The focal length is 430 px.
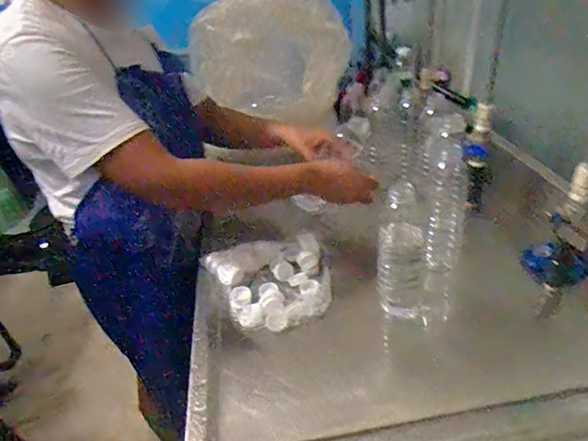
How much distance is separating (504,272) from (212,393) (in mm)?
475

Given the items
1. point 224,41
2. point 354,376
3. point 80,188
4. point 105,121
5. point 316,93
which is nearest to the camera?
point 354,376

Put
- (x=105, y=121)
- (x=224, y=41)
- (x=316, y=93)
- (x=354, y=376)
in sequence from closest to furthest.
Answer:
1. (x=354, y=376)
2. (x=105, y=121)
3. (x=224, y=41)
4. (x=316, y=93)

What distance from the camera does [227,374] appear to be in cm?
57.0

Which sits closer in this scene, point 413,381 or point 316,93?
point 413,381

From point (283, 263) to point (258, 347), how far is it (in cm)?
16.7

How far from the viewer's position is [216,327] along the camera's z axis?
633 mm

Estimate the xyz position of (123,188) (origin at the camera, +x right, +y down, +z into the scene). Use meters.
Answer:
(-0.281, -0.052, 0.712)

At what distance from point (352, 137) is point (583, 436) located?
525 millimetres

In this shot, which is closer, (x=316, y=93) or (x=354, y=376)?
(x=354, y=376)

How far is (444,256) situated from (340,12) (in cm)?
75.5

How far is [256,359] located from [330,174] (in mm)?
336

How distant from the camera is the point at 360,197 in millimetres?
790

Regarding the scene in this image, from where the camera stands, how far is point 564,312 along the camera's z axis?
0.646 m

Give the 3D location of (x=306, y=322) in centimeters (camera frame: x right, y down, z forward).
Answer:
(1.9, 15.1, 63.7)

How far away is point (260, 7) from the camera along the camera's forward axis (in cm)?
108.5

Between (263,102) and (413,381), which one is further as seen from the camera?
(263,102)

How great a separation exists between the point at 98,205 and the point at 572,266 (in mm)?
756

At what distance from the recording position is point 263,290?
67.3 cm

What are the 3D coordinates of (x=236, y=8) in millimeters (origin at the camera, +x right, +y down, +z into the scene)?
(-139, -511, 1042)

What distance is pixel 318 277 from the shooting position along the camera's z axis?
0.700 m

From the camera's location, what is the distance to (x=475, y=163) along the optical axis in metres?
0.781

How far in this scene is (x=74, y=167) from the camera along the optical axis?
2.209 feet
